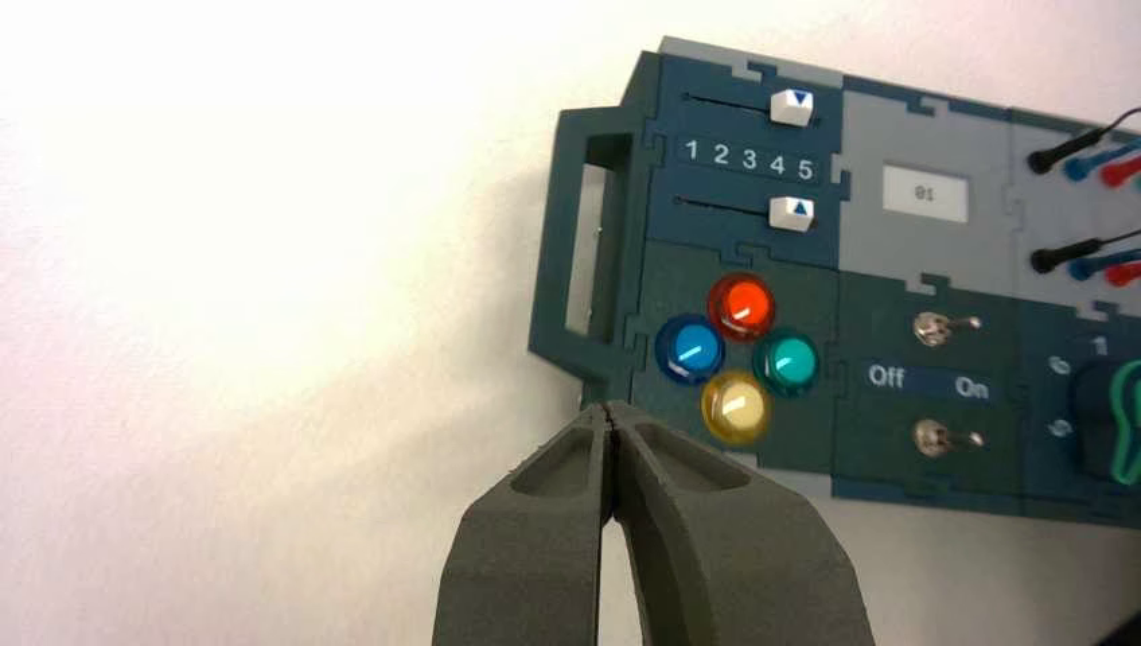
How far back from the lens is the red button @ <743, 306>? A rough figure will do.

The depth is 11 inches.

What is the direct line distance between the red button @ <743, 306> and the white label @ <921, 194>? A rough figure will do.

My estimate is 5 inches.

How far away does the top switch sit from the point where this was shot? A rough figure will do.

Roughly 11 inches from the viewpoint.

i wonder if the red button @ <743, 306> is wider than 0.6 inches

Yes

